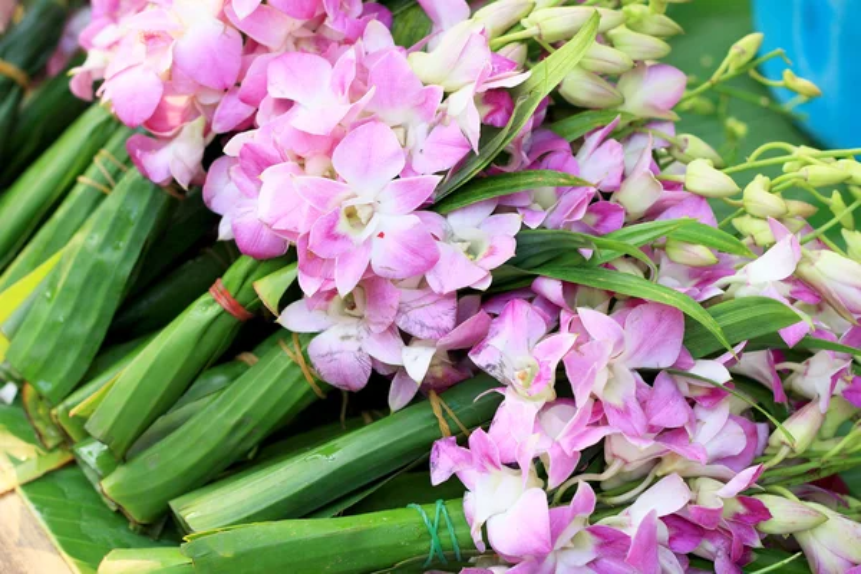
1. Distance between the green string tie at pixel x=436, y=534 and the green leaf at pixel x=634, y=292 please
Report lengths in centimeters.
13.6 centimeters.
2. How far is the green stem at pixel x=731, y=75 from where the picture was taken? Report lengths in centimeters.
64.0 centimeters.
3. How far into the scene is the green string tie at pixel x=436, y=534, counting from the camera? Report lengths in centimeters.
58.5 centimeters.
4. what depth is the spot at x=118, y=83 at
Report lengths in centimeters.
65.4 centimeters.
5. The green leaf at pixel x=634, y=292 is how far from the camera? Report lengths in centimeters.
56.7 centimeters.
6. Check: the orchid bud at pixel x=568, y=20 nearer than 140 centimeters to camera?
Yes.
